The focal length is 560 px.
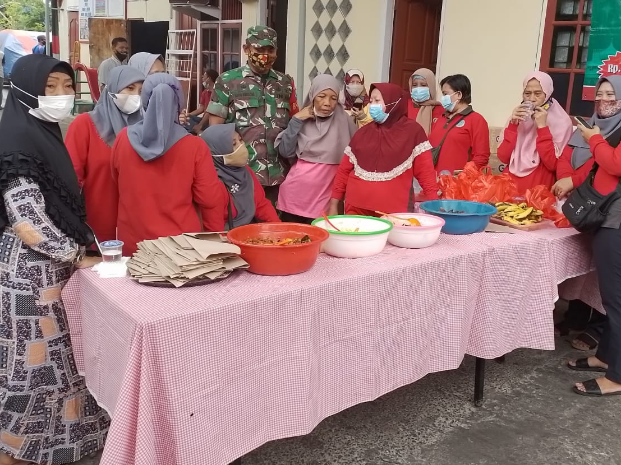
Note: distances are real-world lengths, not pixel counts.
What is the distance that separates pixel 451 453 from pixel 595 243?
1313 mm

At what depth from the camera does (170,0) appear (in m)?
9.92

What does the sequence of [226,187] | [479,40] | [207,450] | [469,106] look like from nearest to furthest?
[207,450]
[226,187]
[469,106]
[479,40]

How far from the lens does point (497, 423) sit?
271cm

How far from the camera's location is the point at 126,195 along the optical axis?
231cm

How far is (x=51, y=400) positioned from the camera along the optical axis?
2.19 meters

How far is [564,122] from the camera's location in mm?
3360

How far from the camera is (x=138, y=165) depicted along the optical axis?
224cm

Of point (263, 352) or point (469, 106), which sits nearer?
point (263, 352)

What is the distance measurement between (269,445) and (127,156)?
4.49 ft

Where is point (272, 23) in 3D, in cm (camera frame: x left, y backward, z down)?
(63, -925, -344)

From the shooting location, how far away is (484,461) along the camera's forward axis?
241 cm

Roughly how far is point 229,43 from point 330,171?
7106 millimetres

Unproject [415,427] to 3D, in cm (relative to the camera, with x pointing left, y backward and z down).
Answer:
(-50, -265, 93)

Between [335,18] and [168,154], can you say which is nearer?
[168,154]

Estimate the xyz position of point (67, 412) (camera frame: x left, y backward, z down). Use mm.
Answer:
(955, -2234, 706)

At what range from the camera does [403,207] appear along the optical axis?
10.7 feet

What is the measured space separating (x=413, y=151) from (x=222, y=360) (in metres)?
1.86

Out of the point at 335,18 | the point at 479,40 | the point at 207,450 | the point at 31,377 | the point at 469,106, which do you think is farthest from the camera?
the point at 335,18

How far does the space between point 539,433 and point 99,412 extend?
199 cm

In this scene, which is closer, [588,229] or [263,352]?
[263,352]

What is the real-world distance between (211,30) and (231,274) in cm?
927

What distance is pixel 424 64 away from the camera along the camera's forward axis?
716cm
